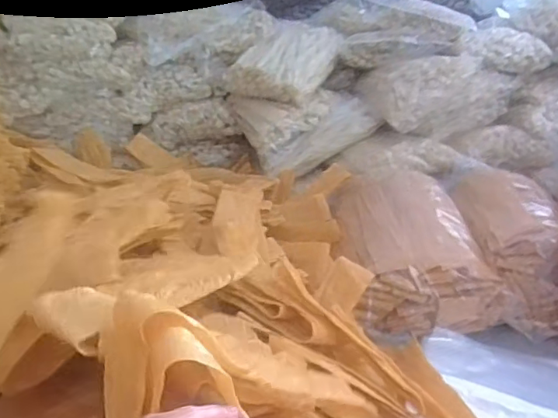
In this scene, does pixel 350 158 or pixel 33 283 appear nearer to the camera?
pixel 33 283

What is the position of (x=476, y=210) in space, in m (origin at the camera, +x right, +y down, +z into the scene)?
(0.471, 0.003, 1.330)

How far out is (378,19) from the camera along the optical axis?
5.762 feet

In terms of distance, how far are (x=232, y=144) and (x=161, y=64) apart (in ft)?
1.104

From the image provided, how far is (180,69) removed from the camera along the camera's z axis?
1731mm

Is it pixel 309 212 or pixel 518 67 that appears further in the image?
pixel 518 67

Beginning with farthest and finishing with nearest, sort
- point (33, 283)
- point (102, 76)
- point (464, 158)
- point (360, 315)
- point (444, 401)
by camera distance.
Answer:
point (102, 76) > point (464, 158) > point (360, 315) > point (444, 401) > point (33, 283)

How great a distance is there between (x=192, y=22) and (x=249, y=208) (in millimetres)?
779

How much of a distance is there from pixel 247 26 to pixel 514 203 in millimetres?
964

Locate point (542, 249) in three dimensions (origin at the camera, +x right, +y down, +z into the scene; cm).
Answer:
(49.8, 7.7, 105.5)

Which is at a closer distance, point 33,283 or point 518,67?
point 33,283

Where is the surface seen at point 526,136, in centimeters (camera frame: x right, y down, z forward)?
(69.2, -20.3, 156.0)

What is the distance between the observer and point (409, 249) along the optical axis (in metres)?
1.176

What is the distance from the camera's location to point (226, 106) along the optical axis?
1.747 metres

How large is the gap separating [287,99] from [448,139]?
0.461 metres

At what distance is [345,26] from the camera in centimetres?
181.9

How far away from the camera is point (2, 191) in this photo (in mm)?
1047

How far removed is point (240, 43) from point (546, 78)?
948mm

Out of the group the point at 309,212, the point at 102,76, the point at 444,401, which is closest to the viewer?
the point at 444,401

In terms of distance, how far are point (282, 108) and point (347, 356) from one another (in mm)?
868

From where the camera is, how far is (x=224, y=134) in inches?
69.70

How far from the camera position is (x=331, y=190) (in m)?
1.484

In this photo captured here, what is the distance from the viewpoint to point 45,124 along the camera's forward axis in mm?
1664
